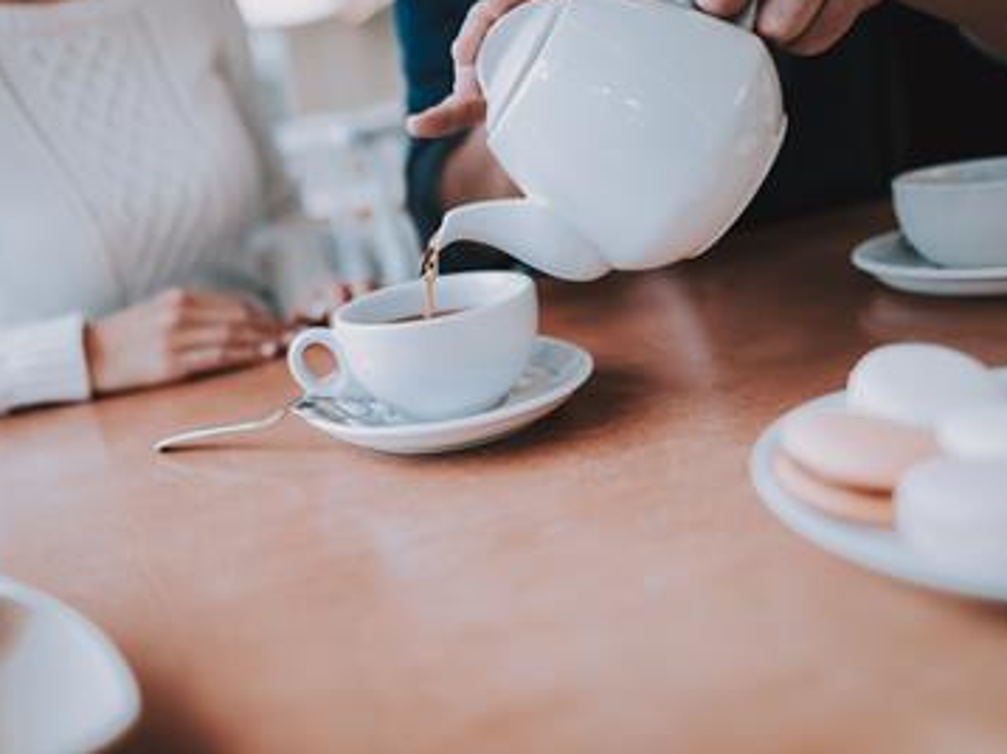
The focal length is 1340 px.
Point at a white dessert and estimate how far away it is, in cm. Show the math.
Pixel: (918, 384)
Edge pixels: (848, 386), (994, 381)
Span in the image = sqrt((994 - 848)^2 + (386 - 381)^2) = 146 px
Actual span ≈ 5.5 cm
Distance from the camera = focal length * actual span / span in the image = 1340 * 5.5 / 146 = 50.5 cm
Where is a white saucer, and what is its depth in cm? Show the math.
Pixel: (476, 429)
Edge pixels: (327, 434), (592, 372)
Span in the image = sqrt((592 - 327)^2 + (434 - 372)^2) = 272 px
Actual span ≈ 12.6 cm
Distance from the camera = focal length * actual span / span in the image = 1340 * 12.6 / 272 = 62.1 cm
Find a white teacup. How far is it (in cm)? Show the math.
Pixel: (428, 347)
Edge pixels: (291, 369), (535, 327)
Span in the image = sqrt((535 - 291)^2 + (369 - 327)^2) = 248 px
Actual span ≈ 11.5 cm
Distance from the camera = focal length * actual span / span in the image = 1340 * 11.5 / 248 = 62.1 cm
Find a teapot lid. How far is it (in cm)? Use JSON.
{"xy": [513, 52], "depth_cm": 60.0}
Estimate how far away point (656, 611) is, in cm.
47.0
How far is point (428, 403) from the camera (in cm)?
62.6
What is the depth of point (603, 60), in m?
0.577
